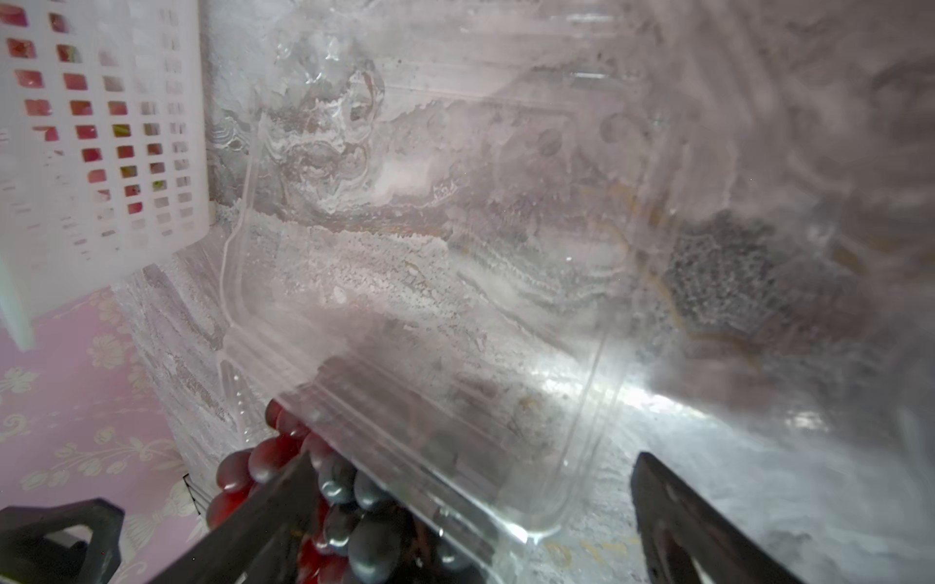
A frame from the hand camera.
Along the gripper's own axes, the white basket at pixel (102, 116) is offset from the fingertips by 18.0 centimetres to the left, 8.6 centimetres up and 11.4 centimetres forward.
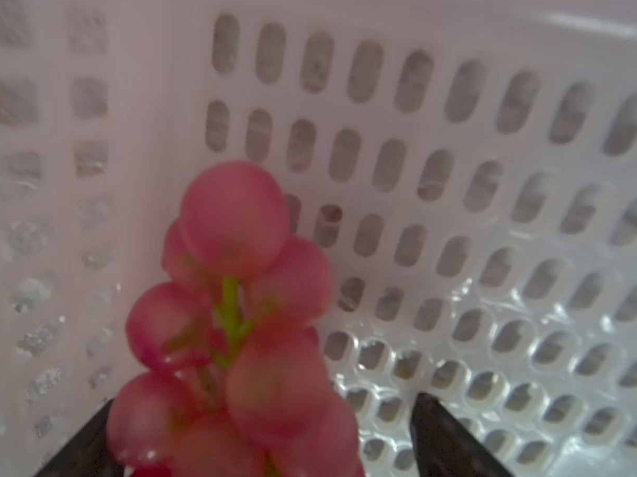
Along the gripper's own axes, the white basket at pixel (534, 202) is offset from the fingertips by 5.3 centimetres to the right, 5.8 centimetres up and 0.2 centimetres forward.
